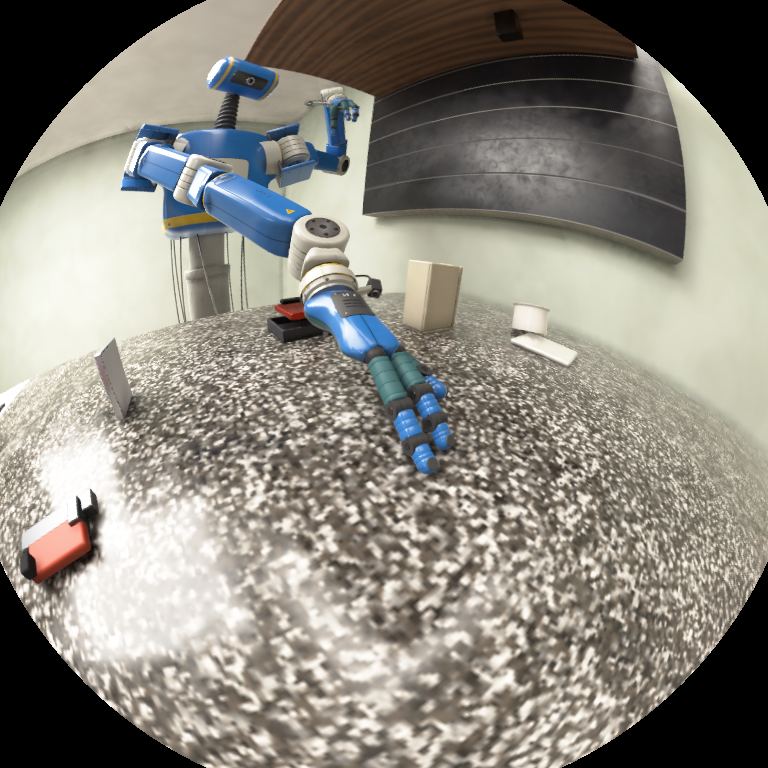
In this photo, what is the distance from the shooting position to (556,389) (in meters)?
0.300

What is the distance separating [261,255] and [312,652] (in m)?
2.869

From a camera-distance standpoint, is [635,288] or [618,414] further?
[635,288]

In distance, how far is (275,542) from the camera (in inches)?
4.37

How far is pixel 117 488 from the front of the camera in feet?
0.337

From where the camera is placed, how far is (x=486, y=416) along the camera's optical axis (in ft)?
0.768

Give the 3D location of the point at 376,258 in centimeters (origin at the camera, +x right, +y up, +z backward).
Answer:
(-4.2, 70.8, -132.1)

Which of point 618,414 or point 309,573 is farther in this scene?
point 618,414

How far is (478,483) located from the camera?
16.1cm

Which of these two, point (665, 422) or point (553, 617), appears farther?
point (665, 422)

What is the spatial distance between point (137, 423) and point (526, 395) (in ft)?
1.418

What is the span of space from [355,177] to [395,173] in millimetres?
511

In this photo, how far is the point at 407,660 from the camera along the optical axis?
6.3cm

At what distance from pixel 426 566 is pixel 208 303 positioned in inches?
36.71

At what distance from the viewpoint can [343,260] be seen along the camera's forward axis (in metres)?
0.251

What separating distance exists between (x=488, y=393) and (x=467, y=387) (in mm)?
26

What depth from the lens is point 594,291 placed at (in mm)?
585

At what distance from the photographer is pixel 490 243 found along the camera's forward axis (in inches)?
32.25

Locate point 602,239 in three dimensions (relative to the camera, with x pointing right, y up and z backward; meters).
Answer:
(0.689, 0.456, -0.500)

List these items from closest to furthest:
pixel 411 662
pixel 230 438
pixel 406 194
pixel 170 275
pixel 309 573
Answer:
pixel 411 662, pixel 309 573, pixel 230 438, pixel 406 194, pixel 170 275

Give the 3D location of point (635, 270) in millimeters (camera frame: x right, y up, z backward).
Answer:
(768, 346, -448)

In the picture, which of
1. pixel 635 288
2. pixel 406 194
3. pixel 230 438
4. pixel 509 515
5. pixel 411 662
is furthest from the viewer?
pixel 406 194

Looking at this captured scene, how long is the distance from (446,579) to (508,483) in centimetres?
8.8
